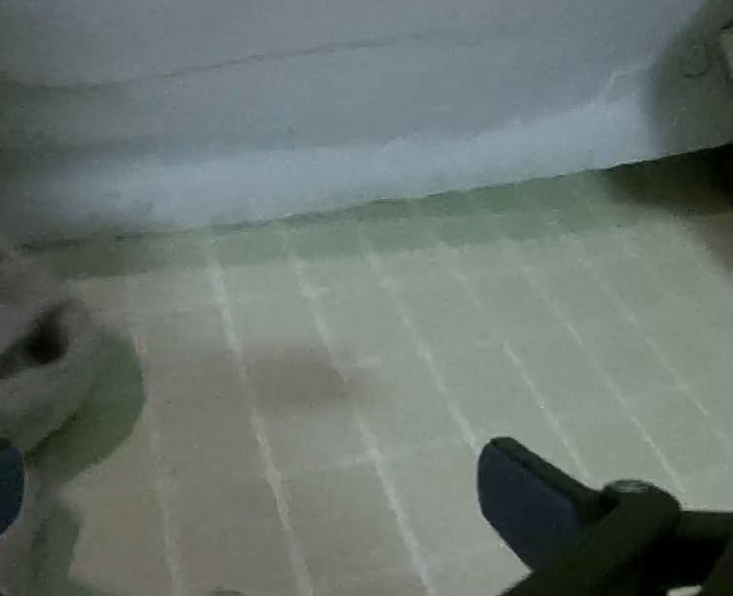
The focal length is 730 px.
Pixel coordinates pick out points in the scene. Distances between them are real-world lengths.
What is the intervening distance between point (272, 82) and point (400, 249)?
96mm

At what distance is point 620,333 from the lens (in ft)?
0.986

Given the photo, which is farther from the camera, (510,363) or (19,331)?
(510,363)

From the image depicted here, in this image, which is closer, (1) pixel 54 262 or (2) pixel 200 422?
(2) pixel 200 422

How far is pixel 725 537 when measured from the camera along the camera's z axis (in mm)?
82

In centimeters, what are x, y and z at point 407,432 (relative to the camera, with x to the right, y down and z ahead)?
(1.5, 4.6, 24.5)

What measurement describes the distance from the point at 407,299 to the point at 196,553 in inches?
5.61

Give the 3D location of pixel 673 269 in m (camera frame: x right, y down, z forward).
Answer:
(0.157, -0.013, 0.345)

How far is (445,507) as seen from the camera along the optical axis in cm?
22.2

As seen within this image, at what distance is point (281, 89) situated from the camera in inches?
11.16

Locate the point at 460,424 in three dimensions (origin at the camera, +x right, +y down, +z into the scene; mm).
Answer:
(34, 44, 251)

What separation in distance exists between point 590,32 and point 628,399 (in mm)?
171

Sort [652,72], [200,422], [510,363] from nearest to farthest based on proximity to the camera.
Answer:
[200,422] → [510,363] → [652,72]

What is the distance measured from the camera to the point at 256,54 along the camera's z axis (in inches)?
10.46

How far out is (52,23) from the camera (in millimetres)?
223

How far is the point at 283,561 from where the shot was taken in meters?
0.200

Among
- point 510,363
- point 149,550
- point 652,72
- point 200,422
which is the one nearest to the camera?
point 149,550

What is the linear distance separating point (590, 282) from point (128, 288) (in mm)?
206

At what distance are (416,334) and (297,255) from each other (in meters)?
0.067

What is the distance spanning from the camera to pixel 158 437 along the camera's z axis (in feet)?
0.748

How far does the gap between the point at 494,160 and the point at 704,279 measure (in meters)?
0.125

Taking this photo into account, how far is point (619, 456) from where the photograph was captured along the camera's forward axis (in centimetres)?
24.7
